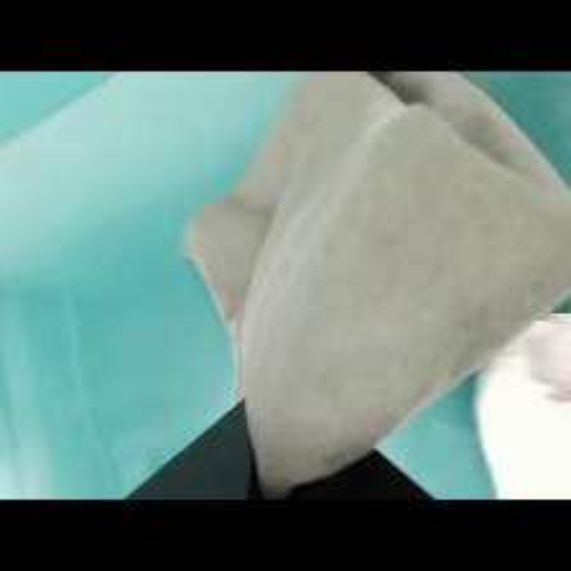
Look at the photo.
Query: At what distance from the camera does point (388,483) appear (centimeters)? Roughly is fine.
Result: Its depth is about 11 centimeters.
